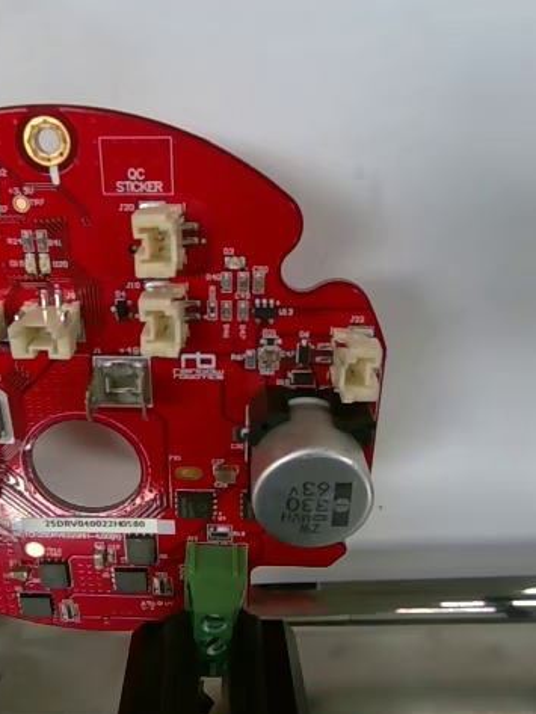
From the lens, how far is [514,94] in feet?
0.325

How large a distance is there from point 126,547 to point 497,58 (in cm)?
10.7

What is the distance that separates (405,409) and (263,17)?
0.076 meters

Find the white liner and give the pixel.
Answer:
(397, 71)

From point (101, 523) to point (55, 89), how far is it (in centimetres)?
7.8

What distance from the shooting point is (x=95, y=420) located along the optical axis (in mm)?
103

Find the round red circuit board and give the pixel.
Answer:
(124, 341)

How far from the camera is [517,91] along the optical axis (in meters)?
0.099

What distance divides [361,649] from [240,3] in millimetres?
124

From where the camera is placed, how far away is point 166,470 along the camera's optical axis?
10.8 centimetres

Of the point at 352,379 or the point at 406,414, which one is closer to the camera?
the point at 352,379

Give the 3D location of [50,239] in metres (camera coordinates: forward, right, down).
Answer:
(0.090, -0.034, -0.018)

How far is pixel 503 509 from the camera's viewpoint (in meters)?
0.133

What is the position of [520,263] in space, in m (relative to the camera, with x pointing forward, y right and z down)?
(0.111, 0.045, -0.017)

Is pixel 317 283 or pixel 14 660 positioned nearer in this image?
pixel 317 283

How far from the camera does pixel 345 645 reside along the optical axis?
0.127m

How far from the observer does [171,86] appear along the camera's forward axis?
0.096 meters

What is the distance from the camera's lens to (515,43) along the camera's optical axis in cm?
9.6

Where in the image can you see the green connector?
(215, 593)
